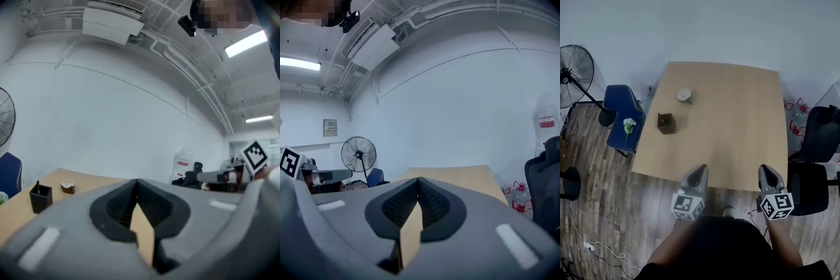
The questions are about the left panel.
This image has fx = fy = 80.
- What's the distance to pixel (195, 183) from the camera position in centimeters?
- 95.3 centimeters
- Report the depth value at pixel (61, 122). Use centimeters.
- 77.4 centimeters
- Pixel (67, 142) and pixel (155, 176): how much farther off is the second one in centimeters?
- 56.3 centimeters
- Order pixel (72, 93) and pixel (199, 104) by distance to the camera: which is closest?
- pixel (72, 93)
